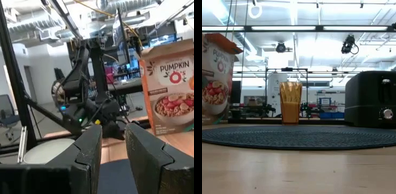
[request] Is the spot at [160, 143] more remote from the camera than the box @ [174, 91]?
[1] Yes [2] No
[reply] 2
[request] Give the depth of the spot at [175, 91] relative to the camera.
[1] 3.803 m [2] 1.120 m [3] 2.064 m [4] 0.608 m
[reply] 4
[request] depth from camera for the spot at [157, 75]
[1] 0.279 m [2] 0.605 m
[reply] 2
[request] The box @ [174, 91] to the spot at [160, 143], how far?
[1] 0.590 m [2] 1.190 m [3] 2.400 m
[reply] 1
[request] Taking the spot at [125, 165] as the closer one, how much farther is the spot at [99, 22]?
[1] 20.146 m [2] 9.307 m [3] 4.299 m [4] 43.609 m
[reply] 3
